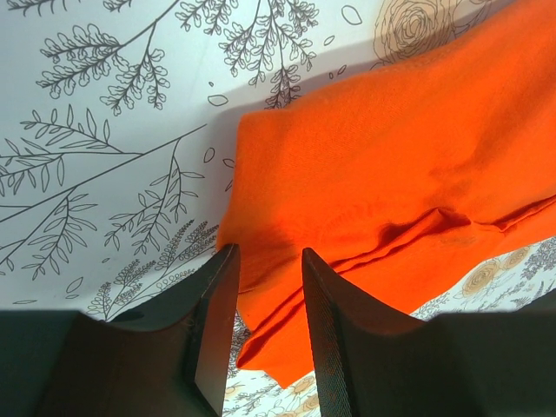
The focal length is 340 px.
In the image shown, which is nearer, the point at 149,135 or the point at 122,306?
the point at 149,135

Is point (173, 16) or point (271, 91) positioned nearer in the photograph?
point (173, 16)

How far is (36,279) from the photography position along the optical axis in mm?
127

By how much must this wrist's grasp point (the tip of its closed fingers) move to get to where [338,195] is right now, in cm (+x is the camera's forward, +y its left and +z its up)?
(0.7, -3.2, 2.5)

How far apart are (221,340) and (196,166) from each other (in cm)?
6.3

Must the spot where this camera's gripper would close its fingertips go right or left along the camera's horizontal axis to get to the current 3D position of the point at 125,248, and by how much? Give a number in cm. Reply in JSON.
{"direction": "left", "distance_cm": 5.7}

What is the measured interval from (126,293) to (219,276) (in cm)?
6.6

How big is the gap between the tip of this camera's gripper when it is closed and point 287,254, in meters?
0.021

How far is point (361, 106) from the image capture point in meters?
0.120

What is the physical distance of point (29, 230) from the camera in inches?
4.57

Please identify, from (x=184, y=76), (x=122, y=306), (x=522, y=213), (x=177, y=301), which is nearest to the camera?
(x=177, y=301)

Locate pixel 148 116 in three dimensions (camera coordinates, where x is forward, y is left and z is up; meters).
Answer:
(0.112, 0.040, 0.031)

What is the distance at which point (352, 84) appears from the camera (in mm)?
117

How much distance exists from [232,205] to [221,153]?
20 millimetres

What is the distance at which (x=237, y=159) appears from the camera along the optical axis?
11.9 cm

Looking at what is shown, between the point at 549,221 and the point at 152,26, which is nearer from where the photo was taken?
the point at 152,26

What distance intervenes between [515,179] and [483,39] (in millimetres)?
99

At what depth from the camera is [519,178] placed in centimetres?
19.8

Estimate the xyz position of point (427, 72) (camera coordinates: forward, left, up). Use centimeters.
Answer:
(12.5, -5.8, 5.1)

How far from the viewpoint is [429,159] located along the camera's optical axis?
0.549 feet

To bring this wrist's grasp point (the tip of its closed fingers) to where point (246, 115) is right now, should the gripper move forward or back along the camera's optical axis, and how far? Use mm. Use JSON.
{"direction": "back", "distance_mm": 34}

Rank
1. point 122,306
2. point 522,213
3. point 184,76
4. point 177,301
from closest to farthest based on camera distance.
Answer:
point 177,301 < point 184,76 < point 122,306 < point 522,213

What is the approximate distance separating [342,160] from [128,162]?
0.081 metres

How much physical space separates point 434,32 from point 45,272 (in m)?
0.180

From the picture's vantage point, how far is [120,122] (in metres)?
0.109

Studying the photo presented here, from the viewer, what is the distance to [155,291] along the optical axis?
0.153 m

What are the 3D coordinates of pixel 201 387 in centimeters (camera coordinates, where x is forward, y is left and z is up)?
(7.0, 1.5, -3.7)
